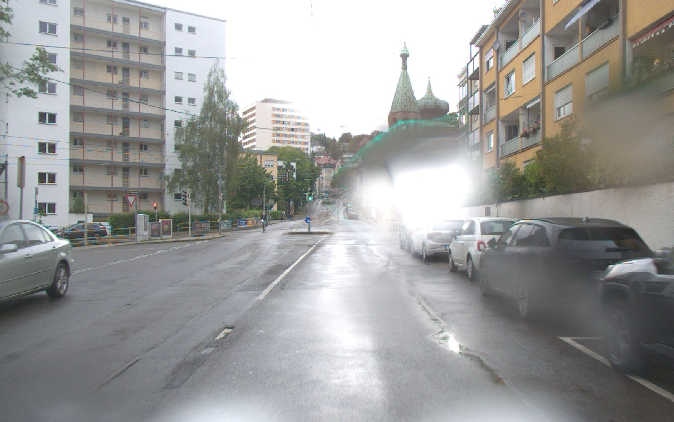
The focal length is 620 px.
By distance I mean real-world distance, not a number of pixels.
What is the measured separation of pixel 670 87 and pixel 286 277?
14.2 meters

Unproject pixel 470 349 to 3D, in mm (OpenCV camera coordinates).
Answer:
(1696, 1673, 7829)

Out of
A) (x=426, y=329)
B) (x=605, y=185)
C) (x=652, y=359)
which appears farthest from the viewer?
(x=605, y=185)

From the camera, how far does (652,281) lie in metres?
5.81

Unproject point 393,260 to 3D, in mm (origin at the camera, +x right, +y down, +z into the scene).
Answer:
(2021, 1691, 22193)

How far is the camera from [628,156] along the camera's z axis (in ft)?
52.4

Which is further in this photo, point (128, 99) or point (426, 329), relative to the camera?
point (128, 99)

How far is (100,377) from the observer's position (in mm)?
6517

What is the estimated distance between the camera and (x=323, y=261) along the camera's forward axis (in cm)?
2216

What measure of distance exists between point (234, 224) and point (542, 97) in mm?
45822

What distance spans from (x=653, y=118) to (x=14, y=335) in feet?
66.8

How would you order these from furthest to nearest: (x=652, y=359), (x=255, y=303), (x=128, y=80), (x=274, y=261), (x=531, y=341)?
(x=128, y=80) → (x=274, y=261) → (x=255, y=303) → (x=531, y=341) → (x=652, y=359)

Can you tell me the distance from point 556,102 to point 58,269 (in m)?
26.0

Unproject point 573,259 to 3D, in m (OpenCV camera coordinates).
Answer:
(3.21, 0.63, 8.35)

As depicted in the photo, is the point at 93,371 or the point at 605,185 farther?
the point at 605,185

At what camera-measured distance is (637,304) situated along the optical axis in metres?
6.03

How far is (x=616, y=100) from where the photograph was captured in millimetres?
24129

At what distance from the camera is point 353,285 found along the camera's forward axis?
14.5 metres

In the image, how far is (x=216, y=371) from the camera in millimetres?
6595

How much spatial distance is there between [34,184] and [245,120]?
23181 mm

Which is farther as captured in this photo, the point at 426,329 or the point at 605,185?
the point at 605,185

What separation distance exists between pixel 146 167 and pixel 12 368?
223 ft

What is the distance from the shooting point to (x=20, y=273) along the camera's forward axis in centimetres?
1012
